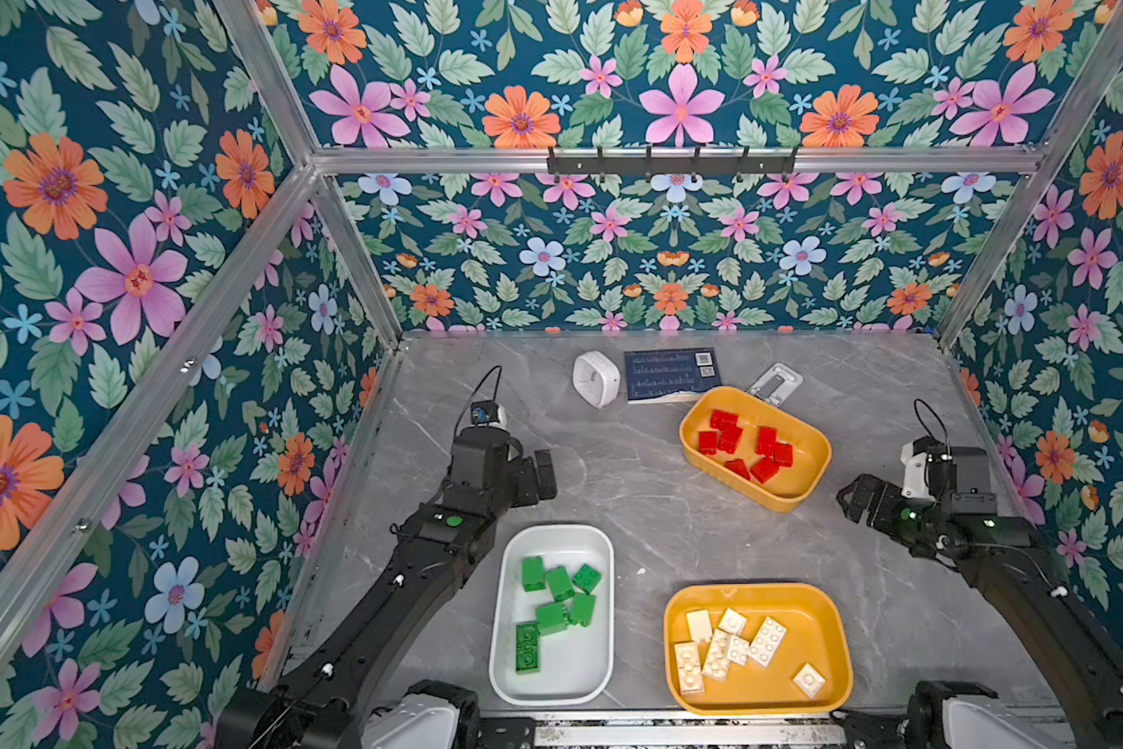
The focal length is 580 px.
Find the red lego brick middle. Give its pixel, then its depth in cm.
(766, 437), 103.5 cm
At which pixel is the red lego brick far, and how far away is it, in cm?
(726, 424), 105.2 cm
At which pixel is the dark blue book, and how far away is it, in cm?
(651, 376), 113.9 cm
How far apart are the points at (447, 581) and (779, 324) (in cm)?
90.7
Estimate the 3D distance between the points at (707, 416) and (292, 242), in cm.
74.9
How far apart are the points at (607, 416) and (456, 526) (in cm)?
51.4
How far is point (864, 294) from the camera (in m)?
1.18
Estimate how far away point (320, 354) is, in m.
1.03
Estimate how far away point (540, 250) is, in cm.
110.2
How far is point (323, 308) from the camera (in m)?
1.03
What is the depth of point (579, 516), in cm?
96.9
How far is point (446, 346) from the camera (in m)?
1.22
